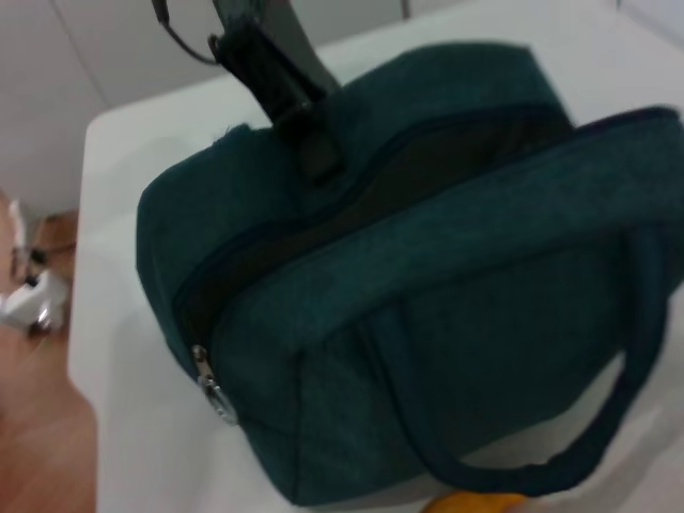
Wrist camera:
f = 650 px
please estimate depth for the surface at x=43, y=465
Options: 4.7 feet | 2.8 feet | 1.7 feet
4.7 feet
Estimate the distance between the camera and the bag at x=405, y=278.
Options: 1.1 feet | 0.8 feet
0.8 feet
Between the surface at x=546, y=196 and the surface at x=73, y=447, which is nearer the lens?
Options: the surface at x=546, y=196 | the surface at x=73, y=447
the surface at x=546, y=196
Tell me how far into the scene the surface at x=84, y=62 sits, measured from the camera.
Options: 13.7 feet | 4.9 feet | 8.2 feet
4.9 feet
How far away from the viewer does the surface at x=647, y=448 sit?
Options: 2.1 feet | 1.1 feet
1.1 feet
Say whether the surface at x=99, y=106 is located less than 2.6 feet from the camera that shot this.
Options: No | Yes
No
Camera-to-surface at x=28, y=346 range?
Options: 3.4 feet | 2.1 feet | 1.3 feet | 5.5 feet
5.5 feet
